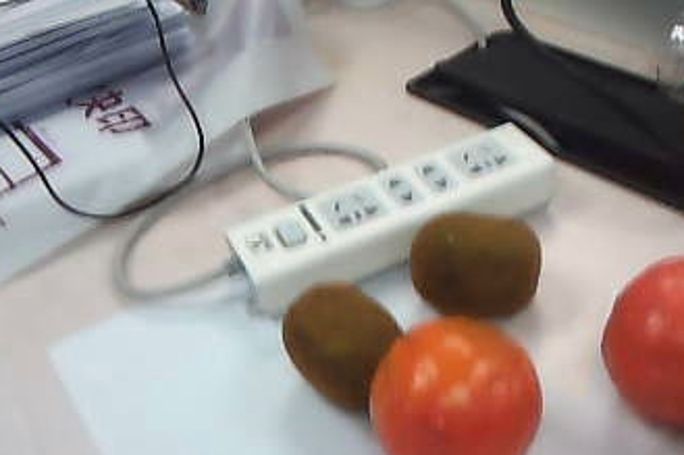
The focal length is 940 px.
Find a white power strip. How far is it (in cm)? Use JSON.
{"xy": [348, 233], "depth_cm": 53.9}
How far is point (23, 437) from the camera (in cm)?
50.3
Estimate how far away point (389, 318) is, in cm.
46.2
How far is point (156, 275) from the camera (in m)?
0.590
